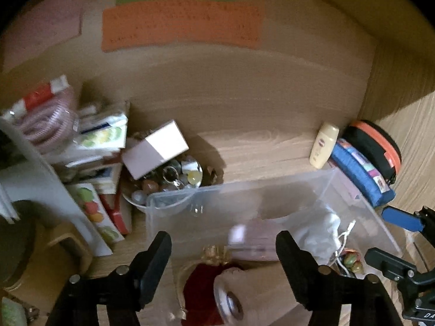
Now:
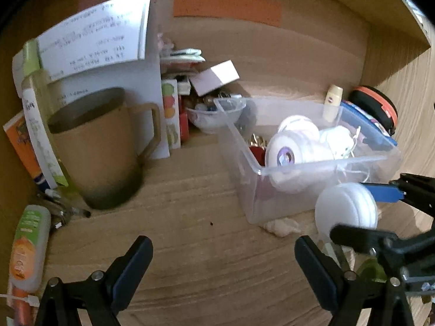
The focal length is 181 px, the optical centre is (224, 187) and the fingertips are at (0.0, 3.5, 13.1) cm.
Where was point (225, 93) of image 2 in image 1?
[172, 168]
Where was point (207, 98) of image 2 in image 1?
[146, 182]
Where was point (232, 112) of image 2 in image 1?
[176, 205]
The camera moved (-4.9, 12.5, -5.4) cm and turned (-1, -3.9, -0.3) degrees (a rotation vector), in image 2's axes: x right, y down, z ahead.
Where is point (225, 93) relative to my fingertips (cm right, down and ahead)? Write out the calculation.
Same point in image 1: (172, 168)
Lens distortion: too large to triangulate
Depth ≈ 26.3 cm
Right of the camera ≈ 0.2 cm
Down from the camera ≈ -15.1 cm
Offset = (right, down, depth) - fingertips = (0.2, -15.1, 26.3) - (0.0, 3.5, 13.1) = (0.2, -18.6, 13.2) cm
Between the fingers? no
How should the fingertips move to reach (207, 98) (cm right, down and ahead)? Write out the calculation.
Same point in image 1: (146, 182)
Lens distortion: too large to triangulate
Depth ≈ 24.7 cm
Right of the camera ≈ -2.5 cm
Down from the camera ≈ -13.3 cm
Offset = (right, down, depth) - fingertips = (-2.5, -13.3, 24.7) - (0.0, 3.5, 13.1) = (-2.5, -16.8, 11.6) cm
Between the fingers? no
